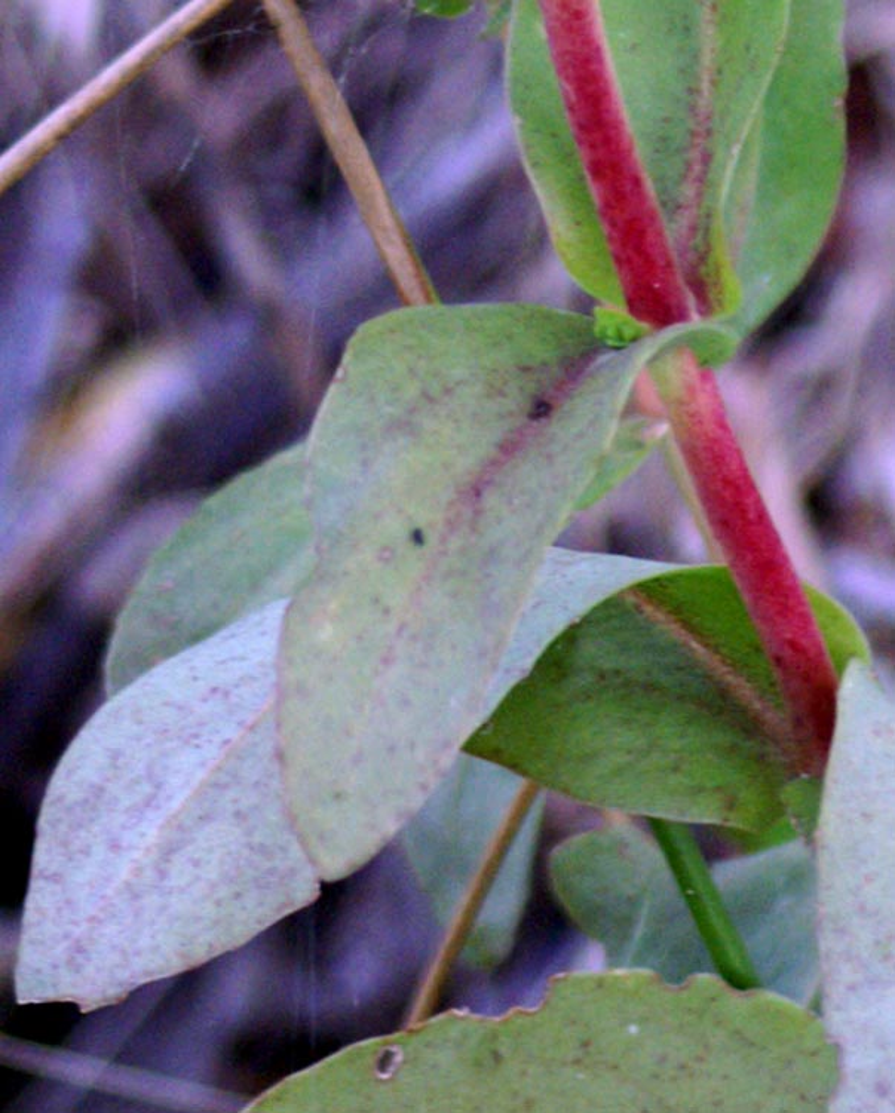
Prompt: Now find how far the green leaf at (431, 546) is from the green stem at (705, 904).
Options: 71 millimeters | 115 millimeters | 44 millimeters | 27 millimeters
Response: 71 millimeters

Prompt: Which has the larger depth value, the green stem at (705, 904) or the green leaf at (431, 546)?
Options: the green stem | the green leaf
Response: the green stem

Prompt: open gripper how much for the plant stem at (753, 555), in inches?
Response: 0.2 inches.

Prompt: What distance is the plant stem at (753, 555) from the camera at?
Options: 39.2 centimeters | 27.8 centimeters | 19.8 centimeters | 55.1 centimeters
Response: 19.8 centimeters

